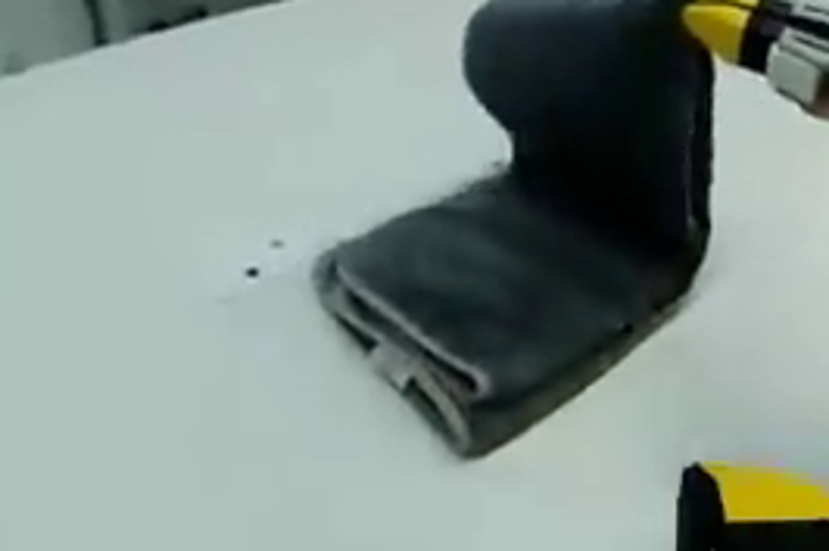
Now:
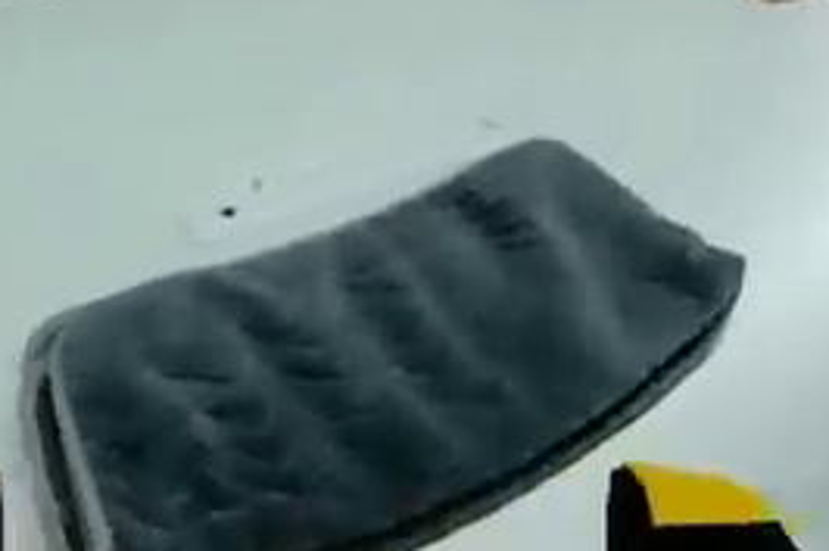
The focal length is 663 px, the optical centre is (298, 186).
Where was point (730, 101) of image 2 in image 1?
[752, 111]
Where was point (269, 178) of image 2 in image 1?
[291, 236]
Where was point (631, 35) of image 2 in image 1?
hidden
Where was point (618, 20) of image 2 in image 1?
hidden
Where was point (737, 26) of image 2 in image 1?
hidden
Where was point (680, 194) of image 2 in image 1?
hidden
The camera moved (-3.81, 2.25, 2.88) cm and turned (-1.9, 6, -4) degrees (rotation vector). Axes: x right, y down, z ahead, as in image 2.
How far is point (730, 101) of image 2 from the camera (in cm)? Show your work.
In image 1: (752, 111)
Lens distortion: too large to triangulate
Estimated depth ≈ 58.4 cm
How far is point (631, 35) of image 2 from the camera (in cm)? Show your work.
In image 1: hidden, so can't triangulate
Estimated depth ≈ 73.0 cm
